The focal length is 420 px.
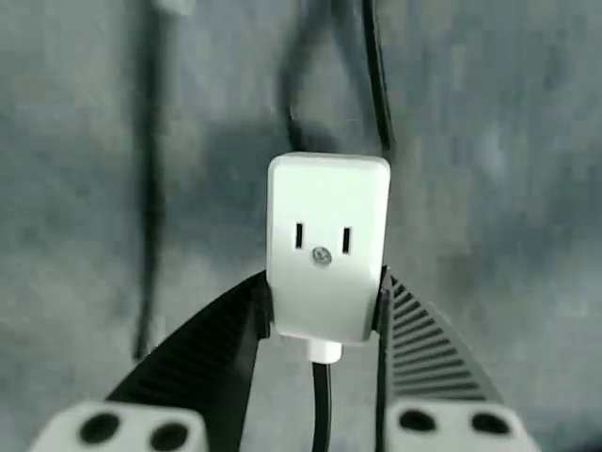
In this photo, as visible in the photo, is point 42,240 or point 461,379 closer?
point 461,379

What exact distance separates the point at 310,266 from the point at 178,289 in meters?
0.066

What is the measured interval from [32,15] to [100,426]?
10.3 cm

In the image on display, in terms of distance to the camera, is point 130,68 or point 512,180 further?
point 512,180

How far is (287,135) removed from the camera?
0.128 metres

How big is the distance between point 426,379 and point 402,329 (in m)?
0.017

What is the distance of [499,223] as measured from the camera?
148 millimetres

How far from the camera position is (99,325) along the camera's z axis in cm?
17.0

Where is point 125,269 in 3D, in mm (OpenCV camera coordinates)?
(-63, 16, 154)

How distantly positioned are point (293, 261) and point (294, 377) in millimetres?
94

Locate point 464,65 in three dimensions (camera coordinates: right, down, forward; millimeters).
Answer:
(45, -44, 118)

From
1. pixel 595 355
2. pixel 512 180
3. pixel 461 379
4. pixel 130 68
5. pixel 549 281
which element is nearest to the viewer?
pixel 461 379

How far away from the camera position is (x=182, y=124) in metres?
0.126

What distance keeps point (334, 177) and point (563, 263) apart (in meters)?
0.108

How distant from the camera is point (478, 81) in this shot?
4.74 inches

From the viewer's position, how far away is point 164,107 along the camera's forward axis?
12.3 centimetres

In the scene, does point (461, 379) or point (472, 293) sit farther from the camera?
point (472, 293)

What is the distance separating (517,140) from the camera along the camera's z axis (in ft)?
0.427

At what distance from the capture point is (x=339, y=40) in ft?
0.375

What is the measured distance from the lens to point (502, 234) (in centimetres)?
15.1

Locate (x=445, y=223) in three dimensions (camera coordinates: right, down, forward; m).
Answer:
(0.050, -0.001, 0.147)

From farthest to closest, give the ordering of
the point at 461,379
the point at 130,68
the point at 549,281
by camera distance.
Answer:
the point at 549,281 > the point at 130,68 > the point at 461,379

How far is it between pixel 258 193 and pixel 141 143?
0.125 feet
